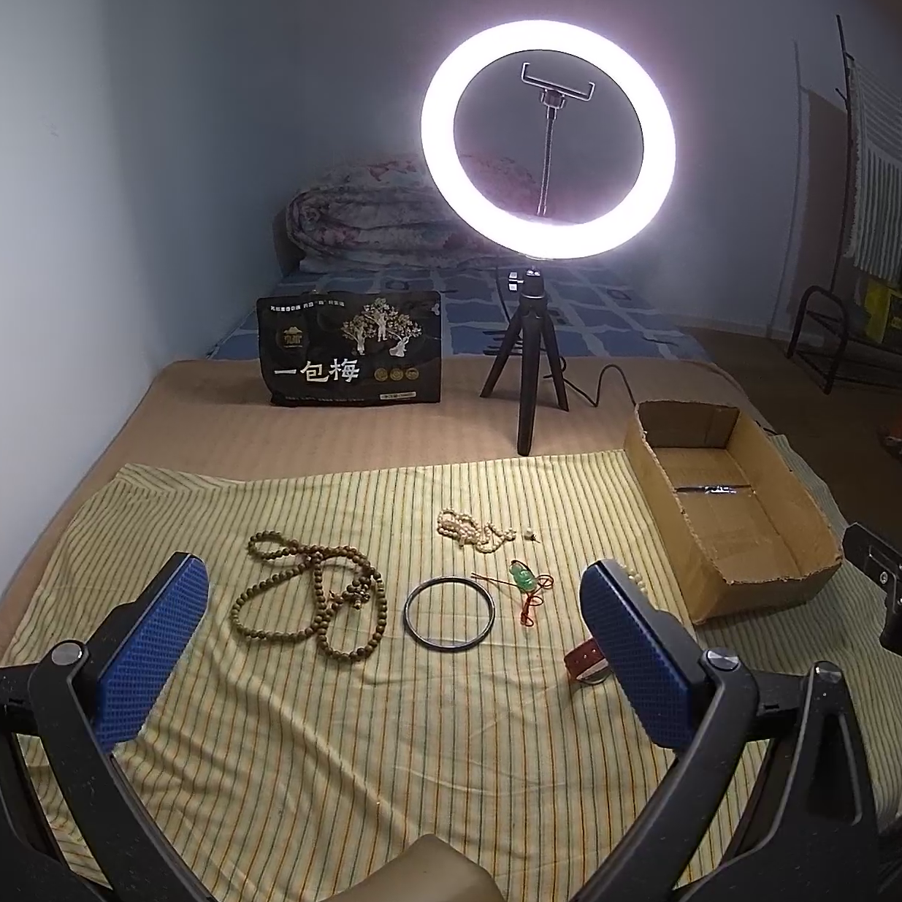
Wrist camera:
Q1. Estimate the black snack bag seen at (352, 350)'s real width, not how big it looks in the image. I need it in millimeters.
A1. Something like 146 millimeters.

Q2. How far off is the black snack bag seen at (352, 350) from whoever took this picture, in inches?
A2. Maybe 22.3 inches.

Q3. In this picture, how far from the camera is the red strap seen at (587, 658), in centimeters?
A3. The camera is 26.4 centimeters from the red strap seen at (587, 658).

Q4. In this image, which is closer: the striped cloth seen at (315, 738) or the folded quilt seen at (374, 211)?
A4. Going with the striped cloth.

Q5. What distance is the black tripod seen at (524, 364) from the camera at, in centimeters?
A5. It's about 49.1 centimeters away.

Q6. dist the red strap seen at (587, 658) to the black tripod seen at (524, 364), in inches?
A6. Approximately 12.9 inches.

